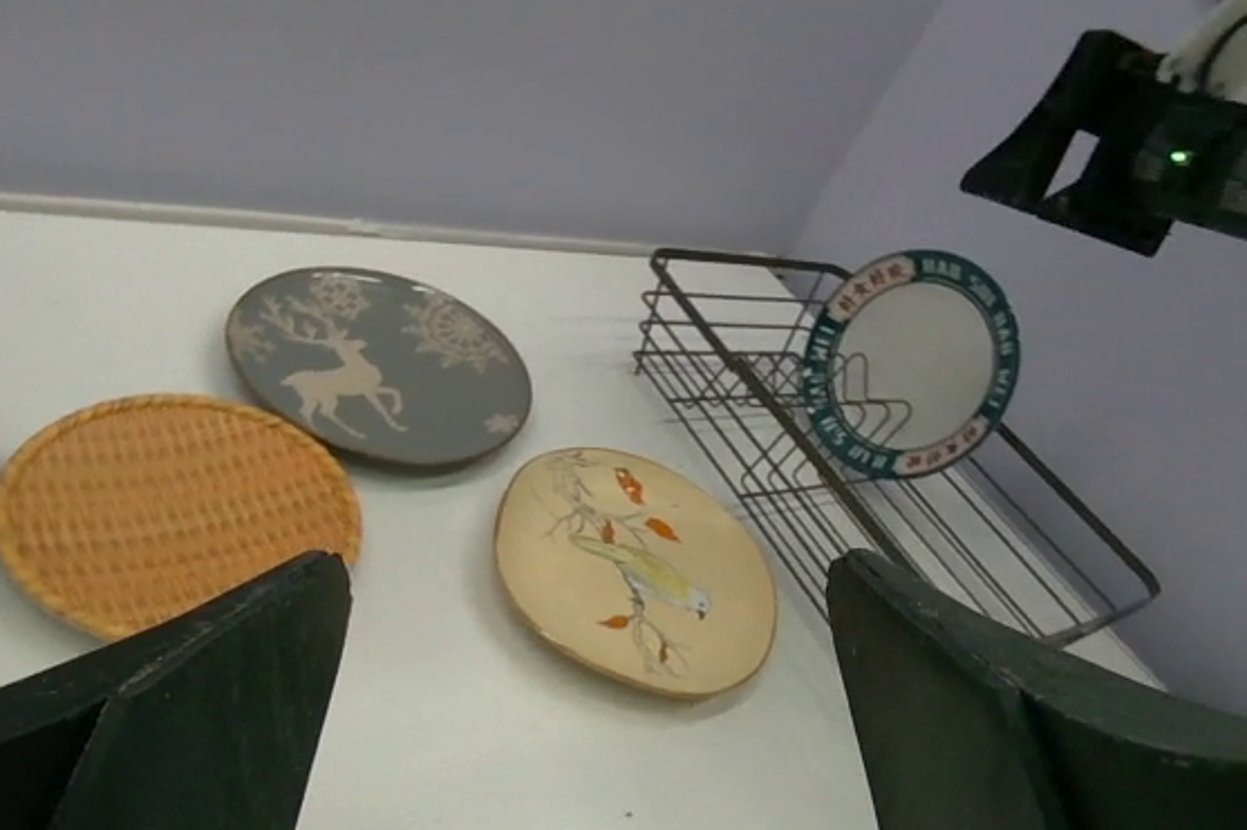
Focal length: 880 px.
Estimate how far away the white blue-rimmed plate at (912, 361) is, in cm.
67.0
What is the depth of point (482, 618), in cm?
51.0
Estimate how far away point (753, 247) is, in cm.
107.4
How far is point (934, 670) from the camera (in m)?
0.10
